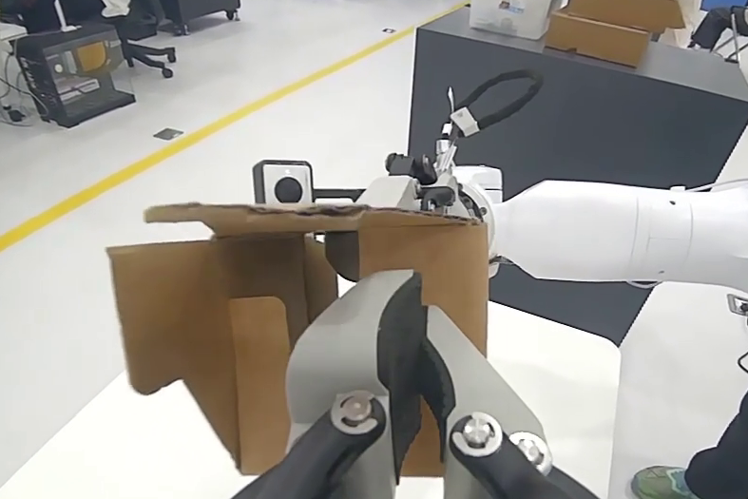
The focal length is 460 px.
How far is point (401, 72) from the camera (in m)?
3.481
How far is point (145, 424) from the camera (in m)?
0.517
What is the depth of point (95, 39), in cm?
241.6
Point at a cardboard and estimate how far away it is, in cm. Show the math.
Location: (594, 38)
Endpoints: (548, 28), (646, 50)
Apparent size = √((646 - 548)² + (50 - 28)²) = 100 px
Real size ≈ 21.2 cm
Distance = focal length · real size / apparent size = 460 · 21.2 / 100 = 97.5 cm
